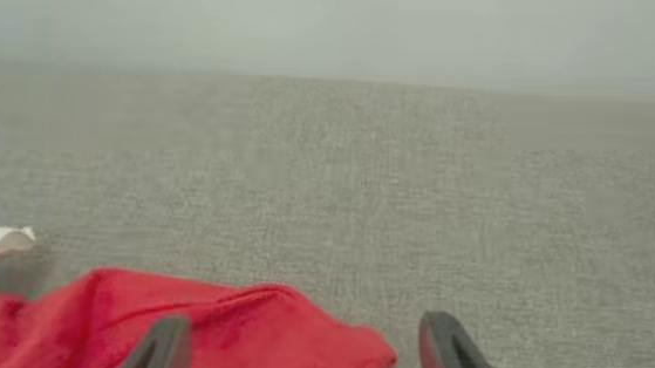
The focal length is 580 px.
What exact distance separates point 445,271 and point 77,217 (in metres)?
0.137

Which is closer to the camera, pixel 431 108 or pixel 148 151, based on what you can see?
pixel 148 151

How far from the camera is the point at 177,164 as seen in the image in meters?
0.245

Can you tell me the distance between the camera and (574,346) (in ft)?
0.568

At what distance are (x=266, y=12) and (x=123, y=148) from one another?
0.699 ft

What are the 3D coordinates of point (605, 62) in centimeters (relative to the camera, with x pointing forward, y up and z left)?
(43.0, 8.3, -19.6)

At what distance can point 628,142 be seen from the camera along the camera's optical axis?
10.48 inches

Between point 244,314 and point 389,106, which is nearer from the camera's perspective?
point 244,314

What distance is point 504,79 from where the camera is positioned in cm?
44.5

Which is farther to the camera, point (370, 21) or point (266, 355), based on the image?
point (370, 21)

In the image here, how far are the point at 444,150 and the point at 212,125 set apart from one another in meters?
0.104

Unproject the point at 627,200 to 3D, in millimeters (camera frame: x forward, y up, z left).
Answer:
(230, -7, -119)

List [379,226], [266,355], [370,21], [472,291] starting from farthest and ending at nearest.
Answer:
[370,21], [379,226], [472,291], [266,355]

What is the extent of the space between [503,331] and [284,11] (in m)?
0.315

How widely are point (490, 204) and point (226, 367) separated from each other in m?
0.124

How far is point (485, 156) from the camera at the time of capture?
0.252 meters

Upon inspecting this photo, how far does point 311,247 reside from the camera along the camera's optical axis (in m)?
0.205

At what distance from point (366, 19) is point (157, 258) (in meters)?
0.282

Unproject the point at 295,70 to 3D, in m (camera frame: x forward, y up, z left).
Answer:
(0.458, 0.082, 0.023)

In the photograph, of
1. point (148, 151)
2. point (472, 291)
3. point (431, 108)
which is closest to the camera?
point (472, 291)

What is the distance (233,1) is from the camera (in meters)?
0.434

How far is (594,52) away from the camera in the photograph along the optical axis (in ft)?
1.400

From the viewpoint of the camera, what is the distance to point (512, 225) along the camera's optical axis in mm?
217
